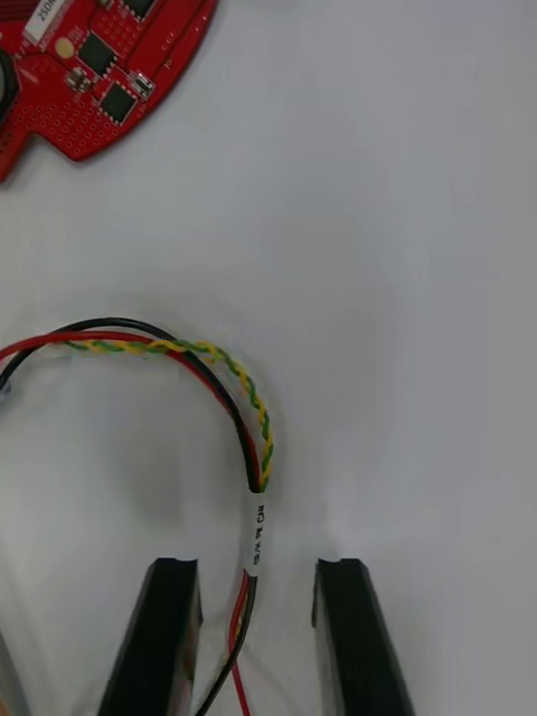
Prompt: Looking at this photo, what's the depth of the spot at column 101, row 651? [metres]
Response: 0.13m

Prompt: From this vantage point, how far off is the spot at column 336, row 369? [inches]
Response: 4in

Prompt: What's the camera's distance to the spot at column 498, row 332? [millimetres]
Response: 101mm

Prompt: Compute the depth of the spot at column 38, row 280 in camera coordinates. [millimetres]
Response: 101mm

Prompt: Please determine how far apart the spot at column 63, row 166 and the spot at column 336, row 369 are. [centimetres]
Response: 8cm

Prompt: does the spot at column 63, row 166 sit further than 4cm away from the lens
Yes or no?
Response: yes

